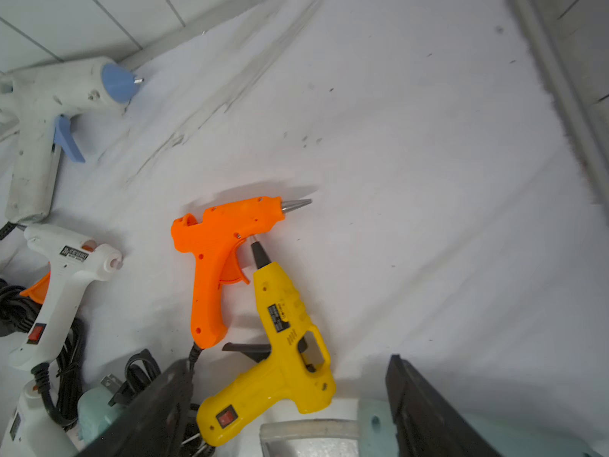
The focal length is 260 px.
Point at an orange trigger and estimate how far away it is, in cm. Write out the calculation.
Pixel: (230, 277)
Opposite edges: (233, 247), (234, 283)
Apparent span = sqrt((234 - 233)^2 + (283 - 247)^2) = 36 px
Actual span ≈ 2.9 cm
Depth = focal length * actual span / apparent span = 260 * 2.9 / 36 = 20.9 cm
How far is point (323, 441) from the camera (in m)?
0.21
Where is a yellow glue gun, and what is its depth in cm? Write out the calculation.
Pixel: (284, 376)
Opposite edges: (233, 343), (332, 375)
Apparent span = sqrt((332 - 233)^2 + (375 - 343)^2) = 104 px
Actual span ≈ 8.3 cm
Depth = focal length * actual span / apparent span = 260 * 8.3 / 104 = 20.8 cm
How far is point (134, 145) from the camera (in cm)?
26.2
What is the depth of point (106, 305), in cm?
25.5
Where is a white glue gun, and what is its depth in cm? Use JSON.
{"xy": [45, 94], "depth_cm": 24.2}
